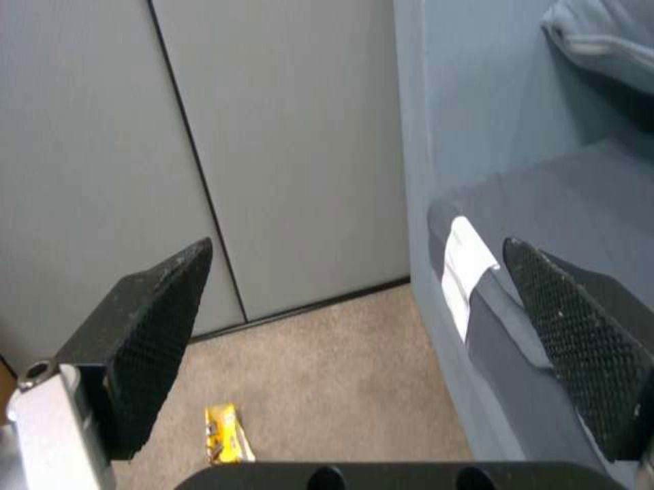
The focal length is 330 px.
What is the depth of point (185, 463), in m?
0.613
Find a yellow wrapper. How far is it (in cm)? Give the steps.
Location: (227, 442)
Opposite edges: (205, 435), (244, 432)
Size in pixels = sqrt((244 - 205)^2 + (435 - 432)^2) = 39 px
True size ≈ 7.0 cm
Distance from the camera = focal length * true size / size in pixels = 330 * 7.0 / 39 = 59.2 cm
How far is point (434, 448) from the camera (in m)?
0.556
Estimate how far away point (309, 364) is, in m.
0.719
